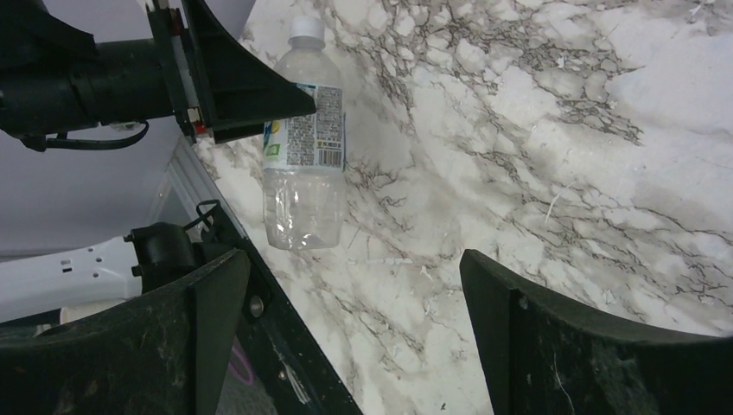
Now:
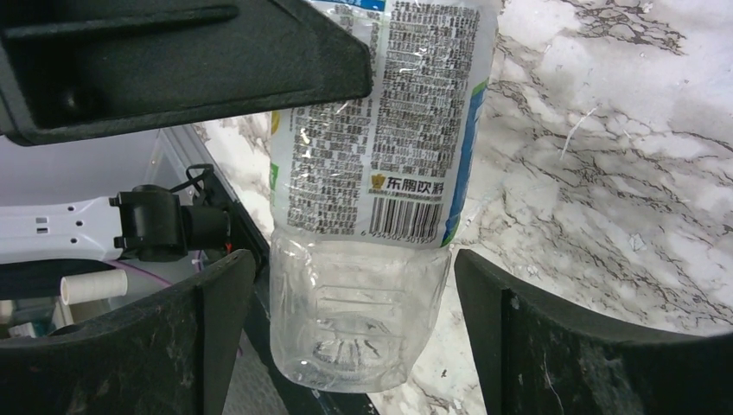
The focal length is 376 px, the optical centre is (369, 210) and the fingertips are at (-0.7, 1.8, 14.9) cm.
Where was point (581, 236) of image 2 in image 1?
[562, 289]
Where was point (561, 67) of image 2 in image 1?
[545, 145]
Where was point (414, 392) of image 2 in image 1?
out of view
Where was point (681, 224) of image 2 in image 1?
[643, 283]
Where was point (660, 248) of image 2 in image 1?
[627, 303]
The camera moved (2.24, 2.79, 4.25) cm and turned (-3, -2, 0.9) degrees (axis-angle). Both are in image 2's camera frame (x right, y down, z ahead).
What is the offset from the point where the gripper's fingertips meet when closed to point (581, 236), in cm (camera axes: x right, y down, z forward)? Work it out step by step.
In image 1: (562, 289)
Lens distortion: small
With the camera's turn undone = (562, 289) rotated by (3, 2, -0.9) degrees = (578, 267)
Disparity in y = 267 − 236 = 31 px
Pixels from centre = 267 − 210 = 57 px
Depth = (focal length × move down − pixels from centre × move ahead) / disparity = (376 × 2.79 − 57 × 4.25) / 31 = (1049.04 − 242.25) / 31 = 806.79 / 31 = 26.0 cm
Right of the camera ≈ 14.8 cm
Down from the camera ≈ 1.9 cm
Offset = (right, down, depth) − fingertips = (14.8, 1.9, 26.0) − (-0.7, 1.8, 14.9) = (15.5, 0.1, 11.1) cm
If I closed now, would that point be between the fingertips? no
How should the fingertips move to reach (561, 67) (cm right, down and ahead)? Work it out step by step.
In image 1: (545, 145)
Lens distortion: small
With the camera's turn undone = (545, 145) rotated by (3, 2, -0.9) degrees = (562, 120)
Disparity in y = 120 − 67 = 53 px
Pixels from centre = 120 − 210 = -90 px
Depth = (focal length × move down − pixels from centre × move ahead) / disparity = (376 × 2.79 − (-90) × 4.25) / 53 = (1049.04 − (-382.5)) / 53 = 1431.54 / 53 = 27.0 cm
Right of the camera ≈ 14.0 cm
Down from the camera ≈ -10.3 cm
Offset = (right, down, depth) − fingertips = (14.0, -10.3, 27.0) − (-0.7, 1.8, 14.9) = (14.7, -12.1, 12.1) cm
If I closed now, would that point be between the fingertips? no
